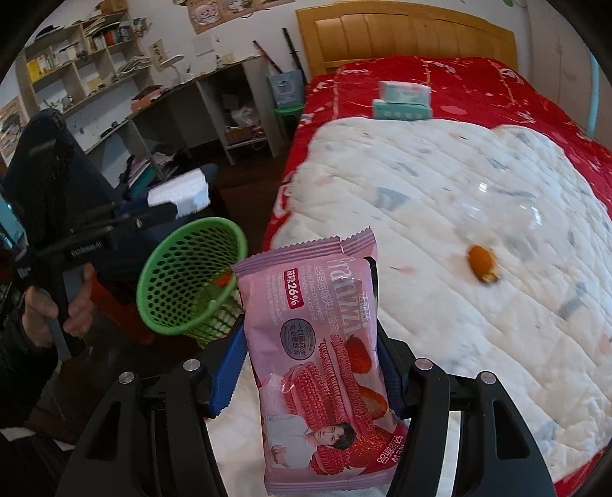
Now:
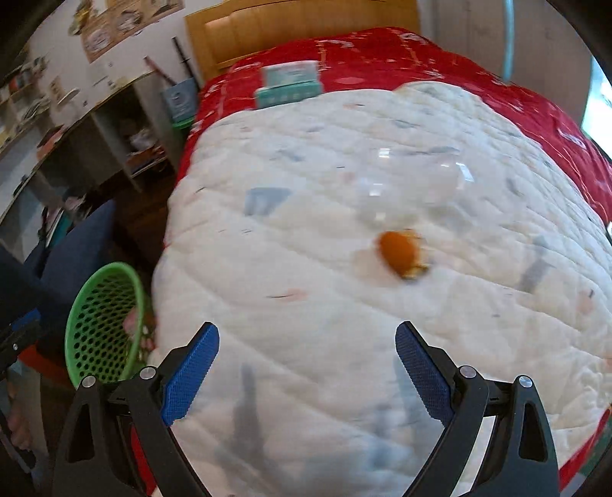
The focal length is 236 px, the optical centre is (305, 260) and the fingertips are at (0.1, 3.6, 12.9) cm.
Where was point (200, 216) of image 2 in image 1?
[333, 196]
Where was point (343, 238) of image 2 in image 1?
[444, 242]
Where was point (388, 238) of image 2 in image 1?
[475, 250]
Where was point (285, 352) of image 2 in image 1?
[396, 307]
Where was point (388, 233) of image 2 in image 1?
[476, 247]
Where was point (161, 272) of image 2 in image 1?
[291, 231]
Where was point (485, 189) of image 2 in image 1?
[550, 234]
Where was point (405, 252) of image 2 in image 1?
[486, 262]
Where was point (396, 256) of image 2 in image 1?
[478, 264]
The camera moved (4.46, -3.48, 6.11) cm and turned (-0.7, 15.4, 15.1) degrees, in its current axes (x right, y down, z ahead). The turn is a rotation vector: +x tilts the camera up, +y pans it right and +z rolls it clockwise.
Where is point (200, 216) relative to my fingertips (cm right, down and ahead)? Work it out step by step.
Same point in image 1: (333, 196)
Lens distortion: too large to triangulate
Depth by eye ≈ 22.3 cm
Right of the camera ≈ -10.8 cm
Down from the camera ≈ -4.5 cm
From the fingertips = (right, down, depth) - fingertips = (-10.8, -4.5, 22.3) - (0.1, 3.6, 12.9) = (-10.9, -8.1, 9.4) cm
Would closing now pinch that exact spot? no
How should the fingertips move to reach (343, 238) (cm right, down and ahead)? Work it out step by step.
Same point in image 1: (444, 242)
Lens distortion: too large to triangulate
Depth by eye ≈ 19.5 cm
Right of the camera = (x - centre x) · depth / focal length = (343 - 305) · 19.5 / 236 = 3.1 cm
Down from the camera = (y - centre y) · depth / focal length = (238 - 260) · 19.5 / 236 = -1.8 cm
From the fingertips = (right, down, depth) - fingertips = (3.1, -1.8, 19.5) - (0.1, 3.6, 12.9) = (3.0, -5.4, 6.6) cm
Would closing now pinch that exact spot? no
